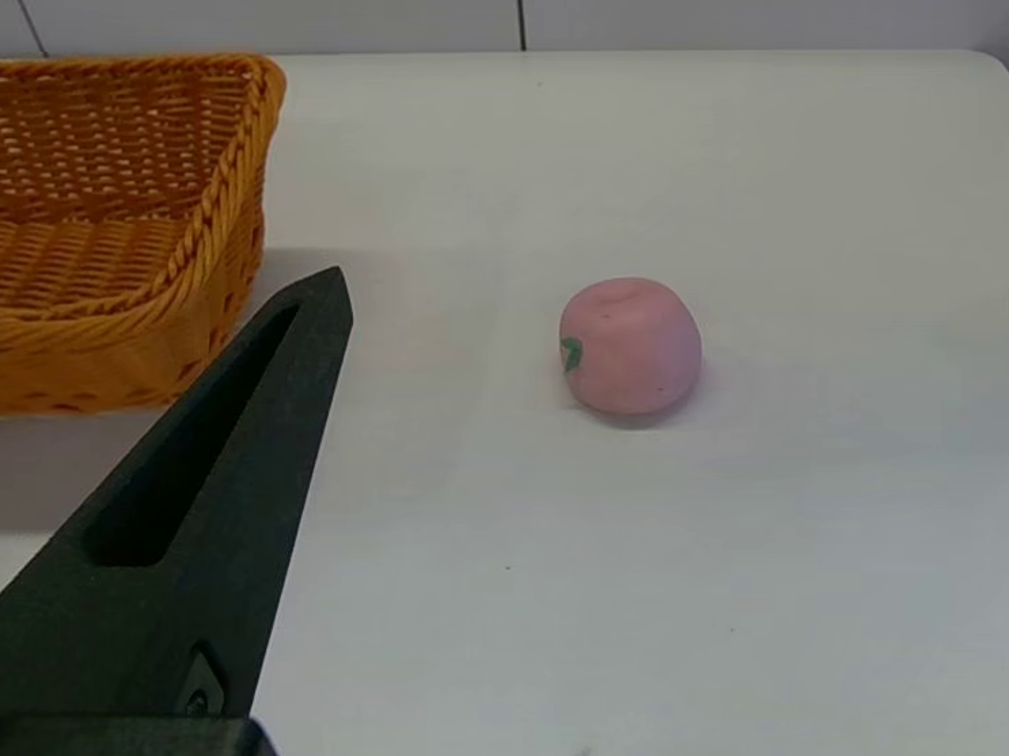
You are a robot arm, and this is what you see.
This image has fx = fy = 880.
A string stretched from the basket at (3,243) to the peach at (629,348) would measure 37 cm.
To grasp the peach, the gripper must open about 6 cm.
From the camera's viewpoint, the closer of the peach and the basket is the peach.
